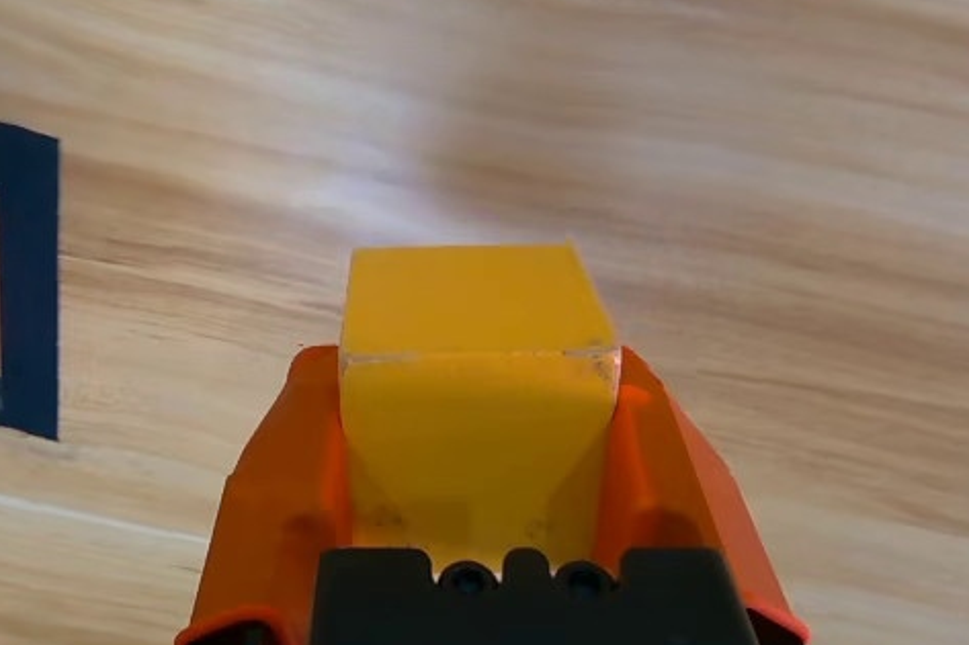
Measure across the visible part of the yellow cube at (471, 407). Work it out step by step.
Actual size ~ 3.9 cm
Edges: (343, 407), (613, 407)
Size in the image = 613 - 343 = 270 px
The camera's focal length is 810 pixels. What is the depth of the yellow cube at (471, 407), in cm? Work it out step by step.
Depth = focal length * actual size / size in the image = 810 * 3.9 / 270 = 11.7 cm
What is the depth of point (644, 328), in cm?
23.3
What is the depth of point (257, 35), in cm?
20.8
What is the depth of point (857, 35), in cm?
19.6
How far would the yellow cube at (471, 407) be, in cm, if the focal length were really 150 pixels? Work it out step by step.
Depth = focal length * actual size / size in the image = 150 * 3.9 / 270 = 2.2 cm
